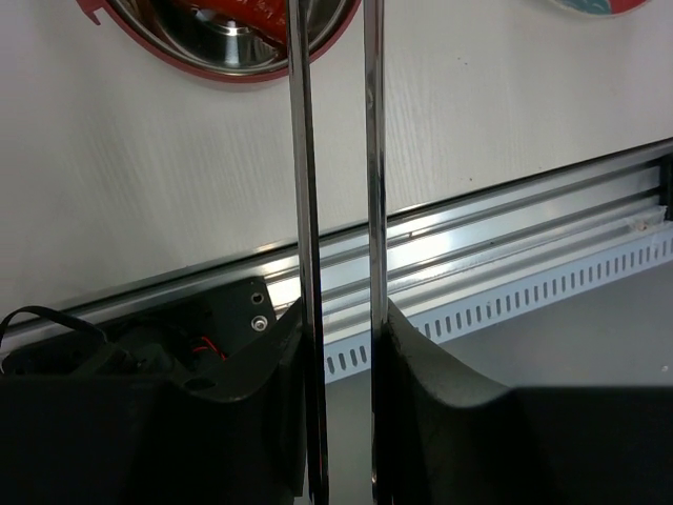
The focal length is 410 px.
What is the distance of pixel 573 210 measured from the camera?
0.399m

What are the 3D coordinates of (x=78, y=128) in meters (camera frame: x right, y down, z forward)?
(-0.181, -0.085, 0.279)

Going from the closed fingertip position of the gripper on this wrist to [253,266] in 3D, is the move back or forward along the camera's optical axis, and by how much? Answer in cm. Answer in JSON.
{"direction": "forward", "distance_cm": 18.6}

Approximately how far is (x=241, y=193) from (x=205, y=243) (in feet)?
0.159

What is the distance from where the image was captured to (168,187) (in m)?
0.304

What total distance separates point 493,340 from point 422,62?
0.271 metres

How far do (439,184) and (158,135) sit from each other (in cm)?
22.7

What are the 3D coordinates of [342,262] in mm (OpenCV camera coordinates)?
(0, 8, 353)

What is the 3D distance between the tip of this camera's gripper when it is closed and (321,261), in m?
0.198

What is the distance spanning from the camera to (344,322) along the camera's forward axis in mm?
365

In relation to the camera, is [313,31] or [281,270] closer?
[313,31]

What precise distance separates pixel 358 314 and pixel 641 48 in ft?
1.161

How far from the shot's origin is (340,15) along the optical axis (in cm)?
21.6

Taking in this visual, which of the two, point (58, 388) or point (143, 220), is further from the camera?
point (143, 220)

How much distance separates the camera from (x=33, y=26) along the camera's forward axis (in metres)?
0.258

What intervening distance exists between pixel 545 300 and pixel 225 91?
0.356 metres

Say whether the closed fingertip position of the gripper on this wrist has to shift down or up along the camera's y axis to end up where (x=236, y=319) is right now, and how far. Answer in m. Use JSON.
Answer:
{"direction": "down", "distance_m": 0.035}

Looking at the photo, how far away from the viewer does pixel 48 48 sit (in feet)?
0.861

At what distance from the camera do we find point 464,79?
33.7 centimetres

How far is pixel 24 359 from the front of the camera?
11.92 inches

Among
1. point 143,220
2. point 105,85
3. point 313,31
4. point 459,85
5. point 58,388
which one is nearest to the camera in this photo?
point 58,388

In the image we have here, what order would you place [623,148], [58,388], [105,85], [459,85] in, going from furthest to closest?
[623,148] → [459,85] → [105,85] → [58,388]

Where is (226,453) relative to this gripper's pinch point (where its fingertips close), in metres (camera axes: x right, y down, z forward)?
(-0.013, 0.002, -0.105)

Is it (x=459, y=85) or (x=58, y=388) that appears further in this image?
(x=459, y=85)

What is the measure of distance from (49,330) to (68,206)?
0.319 feet

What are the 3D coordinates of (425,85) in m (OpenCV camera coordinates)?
(0.067, -0.135, 0.330)

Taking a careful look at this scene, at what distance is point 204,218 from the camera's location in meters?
0.316
